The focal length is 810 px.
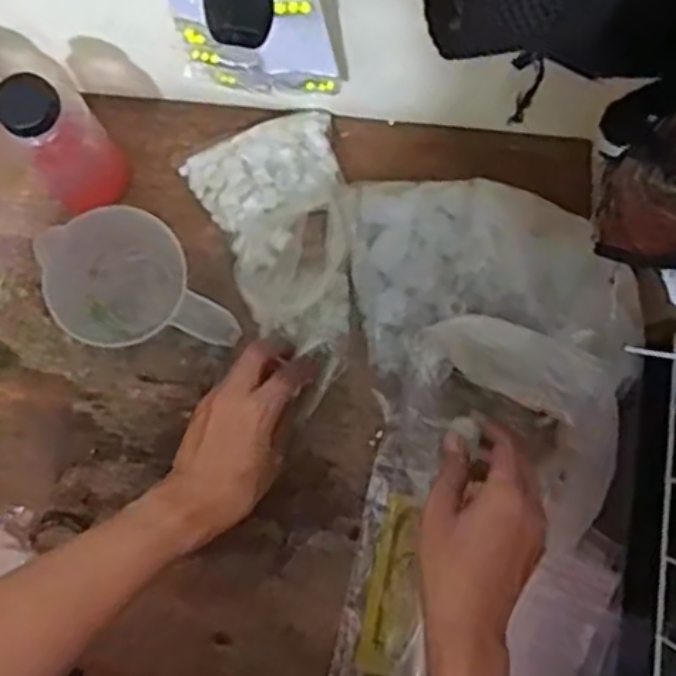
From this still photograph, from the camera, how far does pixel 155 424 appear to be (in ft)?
2.224

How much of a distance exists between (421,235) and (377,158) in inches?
3.95

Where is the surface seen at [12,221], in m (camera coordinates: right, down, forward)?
(-0.284, -0.102, 0.677)

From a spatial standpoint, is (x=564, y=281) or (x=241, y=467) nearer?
(x=241, y=467)

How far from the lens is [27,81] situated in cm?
50.1

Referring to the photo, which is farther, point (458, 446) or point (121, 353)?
point (121, 353)

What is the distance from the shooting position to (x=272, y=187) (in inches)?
26.14

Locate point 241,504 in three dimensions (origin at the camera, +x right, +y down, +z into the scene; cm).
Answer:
(-7.0, 11.5, 58.7)

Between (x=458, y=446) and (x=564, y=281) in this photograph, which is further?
(x=564, y=281)

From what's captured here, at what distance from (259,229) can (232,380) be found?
0.450 ft

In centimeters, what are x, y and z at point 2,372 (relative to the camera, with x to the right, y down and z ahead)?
(-28.1, 2.7, 66.6)

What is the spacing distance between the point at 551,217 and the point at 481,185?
59 millimetres

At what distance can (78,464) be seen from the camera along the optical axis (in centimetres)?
67.1

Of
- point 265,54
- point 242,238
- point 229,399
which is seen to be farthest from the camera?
point 242,238

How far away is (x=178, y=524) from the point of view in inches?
22.06

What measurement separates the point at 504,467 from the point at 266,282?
231 mm

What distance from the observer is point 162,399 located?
2.229 feet

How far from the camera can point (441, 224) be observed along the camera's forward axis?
65.2cm

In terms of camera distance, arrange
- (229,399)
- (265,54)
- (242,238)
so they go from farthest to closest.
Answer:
(242,238) → (229,399) → (265,54)

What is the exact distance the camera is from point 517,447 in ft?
1.901

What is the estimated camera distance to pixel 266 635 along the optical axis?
670 mm

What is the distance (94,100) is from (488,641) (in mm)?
524

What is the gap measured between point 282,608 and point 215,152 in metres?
0.373
